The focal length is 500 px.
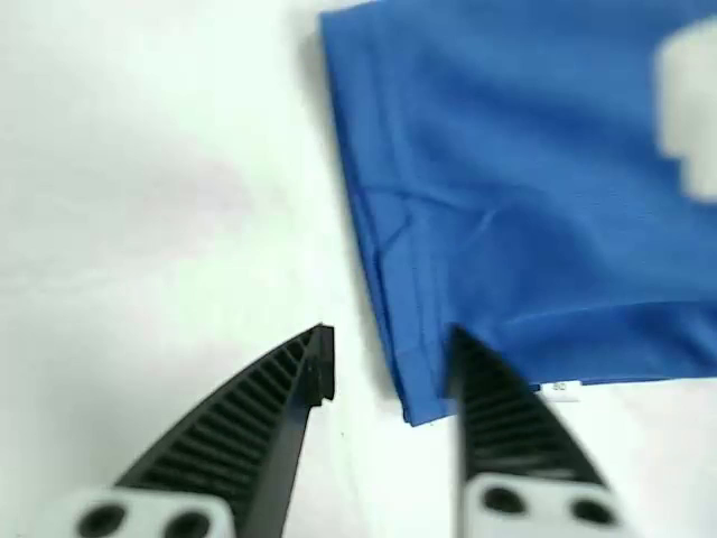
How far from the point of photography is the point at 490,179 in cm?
17.7

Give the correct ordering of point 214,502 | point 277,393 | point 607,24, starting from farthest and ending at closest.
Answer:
point 607,24, point 277,393, point 214,502

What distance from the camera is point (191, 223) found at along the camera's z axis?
0.632ft

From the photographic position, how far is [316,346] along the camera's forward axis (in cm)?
12.0

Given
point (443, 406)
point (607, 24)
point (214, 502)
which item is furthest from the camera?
point (443, 406)

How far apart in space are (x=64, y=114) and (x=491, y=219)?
0.16m

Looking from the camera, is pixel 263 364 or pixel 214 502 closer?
pixel 214 502

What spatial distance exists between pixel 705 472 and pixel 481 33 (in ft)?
0.64

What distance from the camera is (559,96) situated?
16.7 centimetres

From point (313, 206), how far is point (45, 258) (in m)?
0.11

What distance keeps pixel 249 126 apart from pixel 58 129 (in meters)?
0.07

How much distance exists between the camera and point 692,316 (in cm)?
18.5

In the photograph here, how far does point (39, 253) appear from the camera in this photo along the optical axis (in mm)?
200

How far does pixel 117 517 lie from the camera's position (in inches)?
2.88

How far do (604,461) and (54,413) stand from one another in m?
0.23

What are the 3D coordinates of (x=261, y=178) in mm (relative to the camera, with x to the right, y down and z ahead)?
(-35, -33, 186)

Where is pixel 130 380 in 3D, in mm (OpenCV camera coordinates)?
(-95, 46, 212)

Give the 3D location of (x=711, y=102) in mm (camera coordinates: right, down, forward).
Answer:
(116, -55, 166)

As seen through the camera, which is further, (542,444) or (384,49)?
(384,49)

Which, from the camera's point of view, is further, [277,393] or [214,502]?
[277,393]

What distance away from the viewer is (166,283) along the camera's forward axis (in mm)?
199

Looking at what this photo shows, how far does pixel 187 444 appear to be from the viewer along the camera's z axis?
0.287 ft

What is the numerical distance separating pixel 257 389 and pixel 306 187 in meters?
0.10
